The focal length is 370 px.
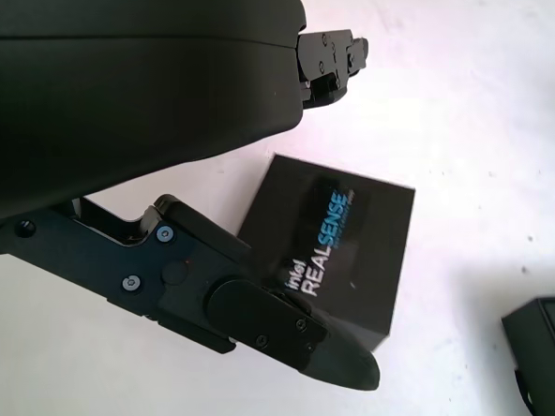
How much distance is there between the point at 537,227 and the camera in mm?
248

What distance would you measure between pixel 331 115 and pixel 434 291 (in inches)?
6.52

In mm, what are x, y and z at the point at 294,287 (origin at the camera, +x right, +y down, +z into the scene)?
(9, 42, 198)

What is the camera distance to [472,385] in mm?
210

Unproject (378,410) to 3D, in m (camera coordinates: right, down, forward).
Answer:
(0.056, 0.113, 0.208)

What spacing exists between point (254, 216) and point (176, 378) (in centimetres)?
10.9

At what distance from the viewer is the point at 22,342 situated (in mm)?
242

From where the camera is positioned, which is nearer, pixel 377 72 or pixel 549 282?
pixel 549 282

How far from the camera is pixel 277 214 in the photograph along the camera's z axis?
0.741 feet

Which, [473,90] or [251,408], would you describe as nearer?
[251,408]

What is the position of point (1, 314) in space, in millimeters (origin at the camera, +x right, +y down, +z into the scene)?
(-194, 75, 252)

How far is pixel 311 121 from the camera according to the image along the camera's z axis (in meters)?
0.316

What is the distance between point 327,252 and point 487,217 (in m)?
0.128

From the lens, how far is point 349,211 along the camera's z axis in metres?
0.224

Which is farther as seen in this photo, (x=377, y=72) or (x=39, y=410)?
(x=377, y=72)

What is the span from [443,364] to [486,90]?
235mm

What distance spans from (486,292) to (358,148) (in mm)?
136

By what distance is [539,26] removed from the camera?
35.5 cm

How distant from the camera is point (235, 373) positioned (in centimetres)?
22.2

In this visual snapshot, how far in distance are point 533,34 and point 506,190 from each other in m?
0.193

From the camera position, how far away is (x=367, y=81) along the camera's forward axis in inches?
13.23
